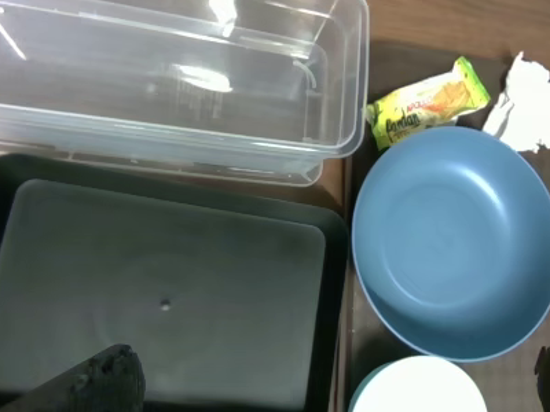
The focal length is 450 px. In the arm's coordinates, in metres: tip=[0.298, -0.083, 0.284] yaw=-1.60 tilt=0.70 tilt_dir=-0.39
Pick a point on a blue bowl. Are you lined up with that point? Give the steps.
Blue bowl: at (458, 241)
Going straight down, the gripper lands at: (234, 314)
Offset right in the picture ≈ 0.204 m
Offset up in the picture ≈ 0.068 m
Picture right, in the arm's axes = (cos(yaw), sin(yaw)) = (cos(-1.60), sin(-1.60)) = (-0.029, -1.000)
Picture up, in the arm's axes = (-sin(yaw), cos(yaw)) = (1.000, -0.029)
Move = offset right × picture right + offset up × picture up = 0.204 × (-0.029, -1.000) + 0.068 × (1.000, -0.029) = (0.062, -0.206) m
New position = tip + move = (0.298, -0.083) + (0.062, -0.206) = (0.360, -0.289) m
Length of the move = √(0.062² + (-0.206)²) = 0.215 m
Lined up (within 0.02 m)? 0.215 ≥ 0.02, so no
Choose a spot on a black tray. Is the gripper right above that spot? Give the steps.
Black tray: at (106, 257)
Going straight down, the gripper lands at: (234, 314)
Offset right in the picture ≈ -0.100 m
Offset up in the picture ≈ 0.043 m
Picture right, in the arm's axes = (cos(yaw), sin(yaw)) = (cos(-1.60), sin(-1.60)) = (-0.029, -1.000)
Picture up, in the arm's axes = (-sin(yaw), cos(yaw)) = (1.000, -0.029)
Move = offset right × picture right + offset up × picture up = -0.100 × (-0.029, -1.000) + 0.043 × (1.000, -0.029) = (0.046, 0.099) m
New position = tip + move = (0.298, -0.083) + (0.046, 0.099) = (0.344, 0.016) m
Length of the move = √(0.046² + 0.099²) = 0.109 m
Lined up (within 0.02 m)? 0.109 ≥ 0.02, so no
